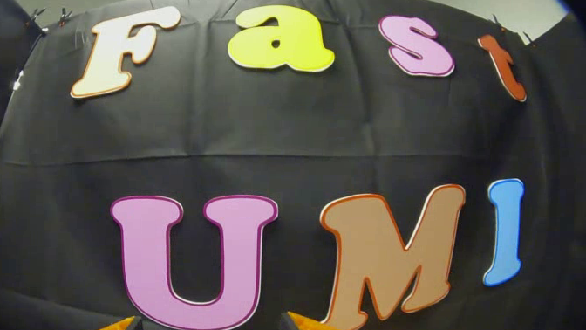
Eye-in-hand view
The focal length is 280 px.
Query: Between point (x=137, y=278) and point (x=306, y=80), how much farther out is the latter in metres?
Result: Depth difference is 0.130 m.
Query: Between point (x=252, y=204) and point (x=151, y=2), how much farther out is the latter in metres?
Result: Depth difference is 0.156 m.
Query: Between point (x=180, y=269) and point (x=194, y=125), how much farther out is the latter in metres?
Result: Depth difference is 0.062 m.
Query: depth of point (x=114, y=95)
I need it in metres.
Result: I'd say 0.478 m.
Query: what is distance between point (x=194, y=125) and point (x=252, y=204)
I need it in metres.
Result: Roughly 0.195 m in a straight line.
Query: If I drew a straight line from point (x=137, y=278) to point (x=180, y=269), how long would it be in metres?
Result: approx 0.087 m
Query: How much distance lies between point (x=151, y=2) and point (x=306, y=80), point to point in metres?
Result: It comes to 0.536 m.
